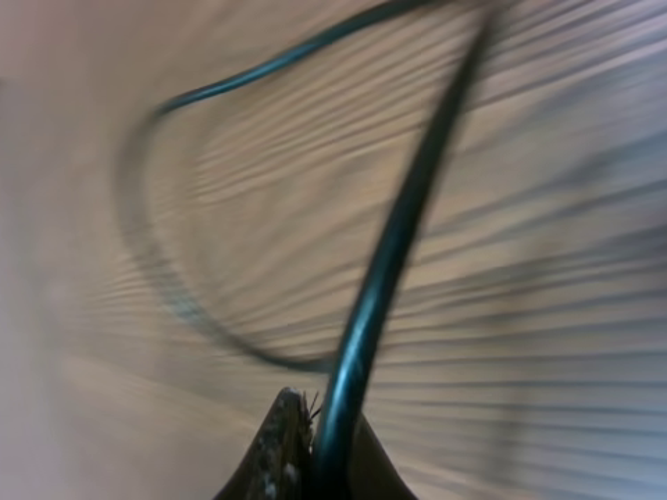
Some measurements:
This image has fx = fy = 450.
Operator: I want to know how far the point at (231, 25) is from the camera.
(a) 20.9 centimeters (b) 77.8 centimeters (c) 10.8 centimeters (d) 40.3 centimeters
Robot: a
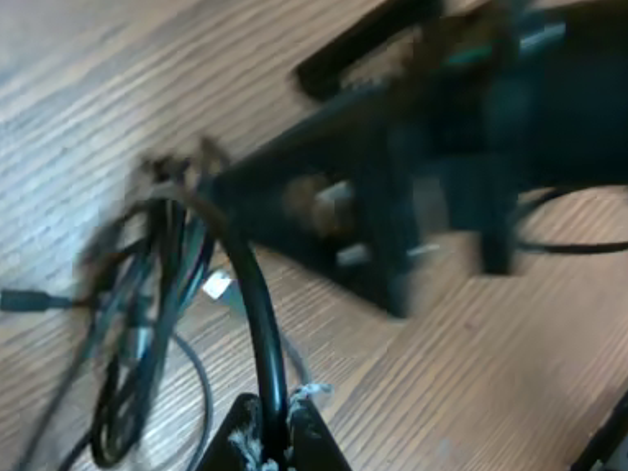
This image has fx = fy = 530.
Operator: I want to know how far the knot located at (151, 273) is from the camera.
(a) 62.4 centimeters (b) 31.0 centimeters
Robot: b
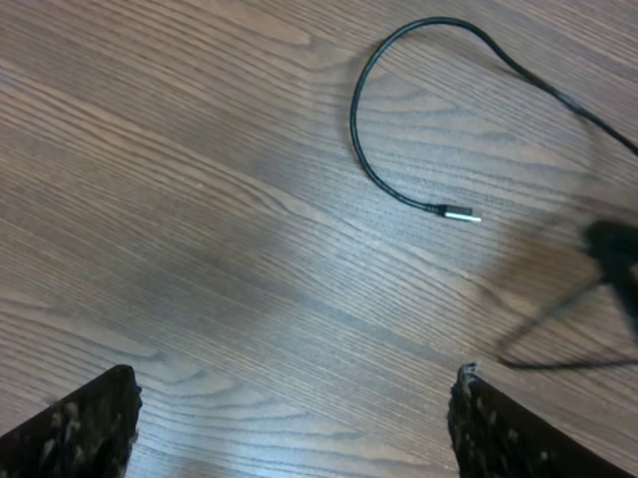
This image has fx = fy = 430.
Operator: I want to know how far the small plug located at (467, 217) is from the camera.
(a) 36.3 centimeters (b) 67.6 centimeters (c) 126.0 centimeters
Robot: a
